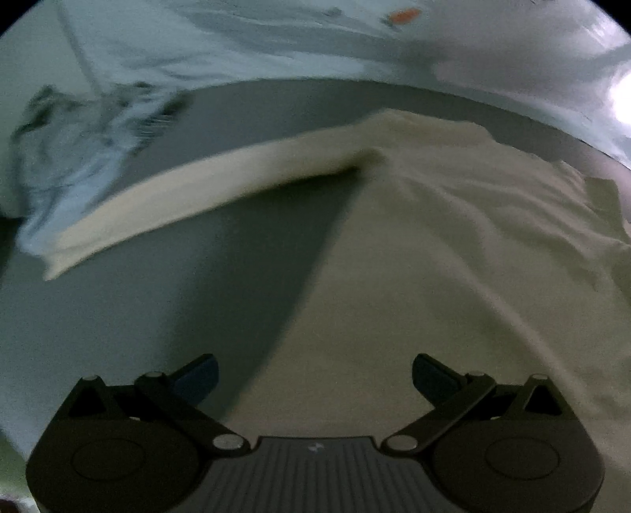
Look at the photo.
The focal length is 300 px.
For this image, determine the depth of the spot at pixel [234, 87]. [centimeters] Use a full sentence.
In this image, the depth of the spot at pixel [234, 87] is roughly 48.4 centimetres.
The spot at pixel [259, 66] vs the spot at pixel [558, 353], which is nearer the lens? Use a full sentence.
Weighing the spot at pixel [259, 66] against the spot at pixel [558, 353] for camera distance, the nearer is the spot at pixel [558, 353].
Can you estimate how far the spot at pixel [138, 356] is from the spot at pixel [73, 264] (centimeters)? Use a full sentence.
Measured point to point, the spot at pixel [73, 264] and the spot at pixel [138, 356] are 16.5 centimetres apart.
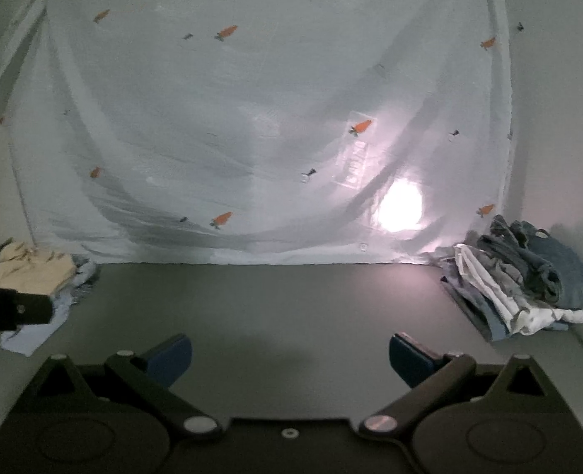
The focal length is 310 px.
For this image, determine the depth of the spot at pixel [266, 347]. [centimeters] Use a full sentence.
In this image, the depth of the spot at pixel [266, 347] is roughly 52.4 centimetres.
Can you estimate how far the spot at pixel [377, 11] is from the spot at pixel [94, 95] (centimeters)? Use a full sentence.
Measured point to point, the spot at pixel [94, 95] and the spot at pixel [377, 11] are 78.4 centimetres apart.
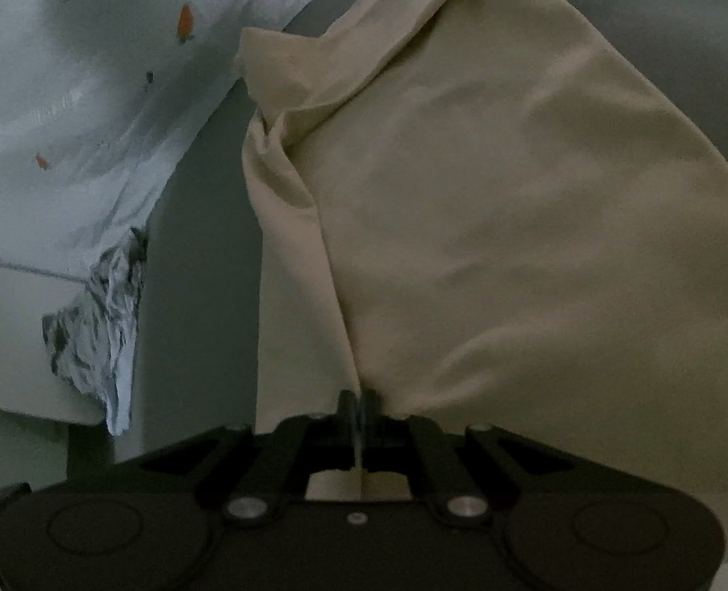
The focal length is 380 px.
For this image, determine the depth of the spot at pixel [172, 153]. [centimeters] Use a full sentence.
In this image, the depth of the spot at pixel [172, 153] is roughly 60.5 centimetres.
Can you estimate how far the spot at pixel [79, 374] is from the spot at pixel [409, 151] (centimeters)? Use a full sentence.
Measured point to point, the spot at pixel [409, 151] and the spot at pixel [79, 374] are 67.2 centimetres apart.
